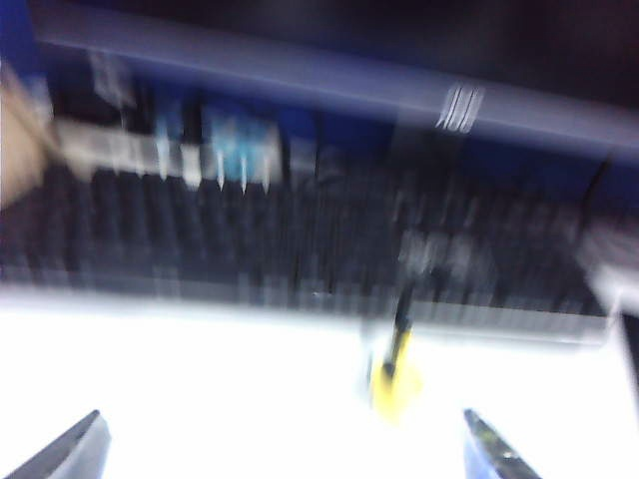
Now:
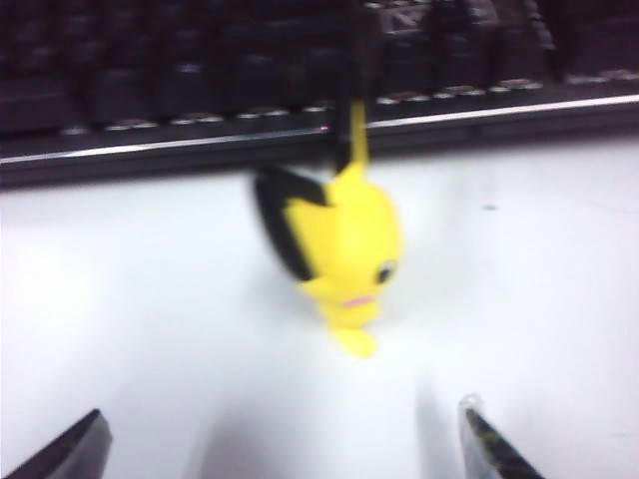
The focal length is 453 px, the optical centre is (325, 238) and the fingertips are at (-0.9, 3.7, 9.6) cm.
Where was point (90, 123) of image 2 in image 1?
[257, 284]
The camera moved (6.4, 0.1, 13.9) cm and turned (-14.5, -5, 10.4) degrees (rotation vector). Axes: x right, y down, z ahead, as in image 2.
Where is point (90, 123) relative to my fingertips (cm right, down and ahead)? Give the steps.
In image 1: (257, 284)
Lens distortion: small
Corrected for the turn = (257, 284) rotated by (14.5, 5, -10.4) degrees = (296, 177)
Disparity in x = 296 - 90 = 206 px
Pixels from centre = 296 - 325 = -29 px
Depth = (focal length * move right - pixels from centre * move ahead) / disparity = (453 * 6.4 - (-29) * 13.9) / 206 = (2899.2 - (-403.1)) / 206 = 3302.3 / 206 = 16.0 cm
Right of the camera = (x - centre x) * depth / focal length = (90 - 325) * 16.0 / 453 = -8.3 cm
Down from the camera = (y - centre y) * depth / focal length = (123 - 238) * 16.0 / 453 = -4.1 cm
Offset = (right, down, depth) - fingertips = (-8.3, -4.1, 16.0) - (-0.9, 3.7, 9.6) = (-7.4, -7.8, 6.4) cm
Would the fingertips close on that exact spot? no
